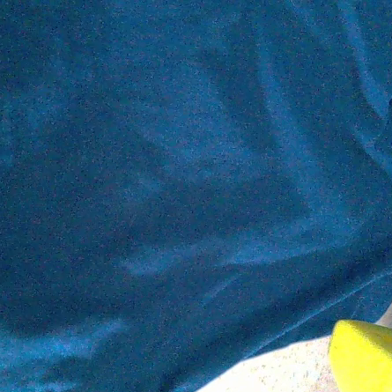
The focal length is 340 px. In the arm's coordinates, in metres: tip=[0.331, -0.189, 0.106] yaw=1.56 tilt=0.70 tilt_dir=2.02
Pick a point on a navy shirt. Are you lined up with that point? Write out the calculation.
Navy shirt: at (138, 176)
Going straight down, the gripper lands at: (49, 255)
Offset right in the picture ≈ 0.051 m
Offset up in the picture ≈ 0.035 m
Picture right, in the arm's axes = (cos(yaw), sin(yaw)) = (cos(1.56), sin(1.56)) = (0.011, 1.000)
Picture up, in the arm's axes = (-sin(yaw), cos(yaw)) = (-1.000, 0.011)
Move = offset right × picture right + offset up × picture up = 0.051 × (0.011, 1.000) + 0.035 × (-1.000, 0.011) = (-0.034, 0.051) m
Target = tip + move = (0.331, -0.189) + (-0.034, 0.051) = (0.297, -0.138) m
Distance to move = √((-0.034)² + 0.051²) = 0.061 m
Lined up (within 0.02 m)? 0.061 ≥ 0.02, so no
